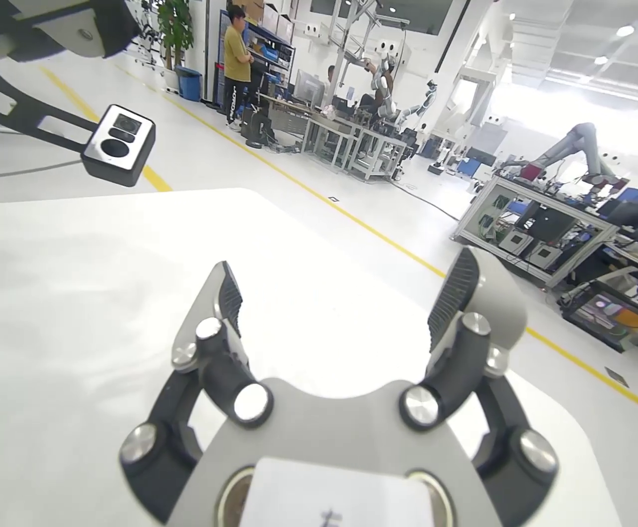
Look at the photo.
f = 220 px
Prompt: The spot at pixel (206, 465) is it farther from camera than the spot at pixel (437, 278)? Answer in JSON.
Response: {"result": false}

Prompt: For the spot at pixel (361, 17) and the spot at pixel (520, 50), whose distance to the camera is larger? Answer in JSON.
Response: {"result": "spot at pixel (520, 50)"}

Prompt: Can you tell how far the spot at pixel (349, 173) is from the camera? Answer in cm. No need to be exact. Answer in JSON.
Response: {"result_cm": 411}

